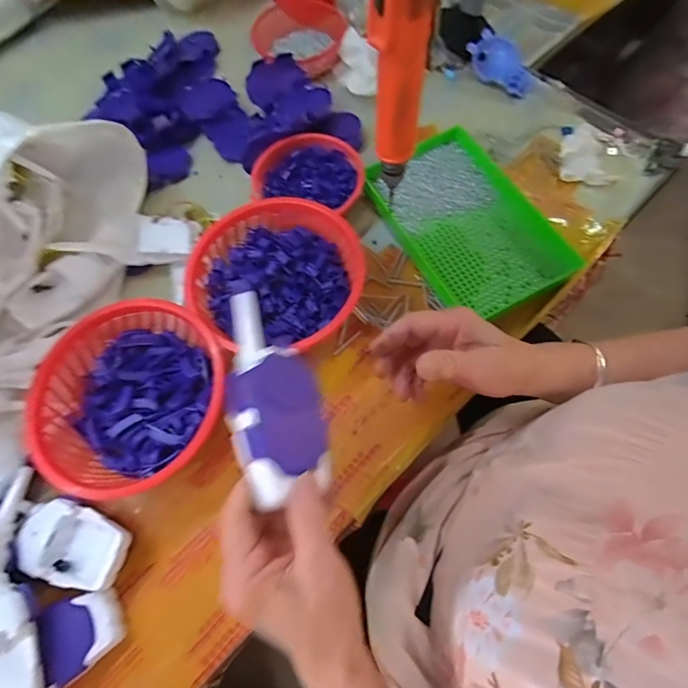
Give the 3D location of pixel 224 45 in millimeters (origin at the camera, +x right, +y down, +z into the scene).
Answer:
(-208, -521, 707)

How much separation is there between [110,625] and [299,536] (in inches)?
9.56

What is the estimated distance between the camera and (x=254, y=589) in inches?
9.14

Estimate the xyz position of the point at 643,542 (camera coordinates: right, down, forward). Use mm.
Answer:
(157, 105, 213)

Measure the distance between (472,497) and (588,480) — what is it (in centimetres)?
12.0

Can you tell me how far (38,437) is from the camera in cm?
37.0

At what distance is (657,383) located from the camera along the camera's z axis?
0.284 m

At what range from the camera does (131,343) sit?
42.5 centimetres

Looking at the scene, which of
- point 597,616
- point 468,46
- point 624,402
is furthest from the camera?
point 468,46

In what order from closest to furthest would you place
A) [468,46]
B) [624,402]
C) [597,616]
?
[597,616], [624,402], [468,46]

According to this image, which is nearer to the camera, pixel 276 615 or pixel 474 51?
pixel 276 615

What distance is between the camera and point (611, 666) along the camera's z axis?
18.5cm

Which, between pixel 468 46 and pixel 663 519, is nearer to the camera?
pixel 663 519

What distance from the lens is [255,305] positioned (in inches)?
12.46

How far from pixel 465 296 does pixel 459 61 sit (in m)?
0.384

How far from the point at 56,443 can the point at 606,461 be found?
1.486ft

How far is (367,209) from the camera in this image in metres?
0.527

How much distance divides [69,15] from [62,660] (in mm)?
930

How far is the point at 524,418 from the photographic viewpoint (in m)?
0.420

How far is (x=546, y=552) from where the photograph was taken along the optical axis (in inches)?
9.48

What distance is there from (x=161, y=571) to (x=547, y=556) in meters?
0.346

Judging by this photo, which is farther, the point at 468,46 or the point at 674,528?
the point at 468,46

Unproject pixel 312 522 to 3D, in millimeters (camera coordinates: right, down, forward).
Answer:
(-20, 112, 256)
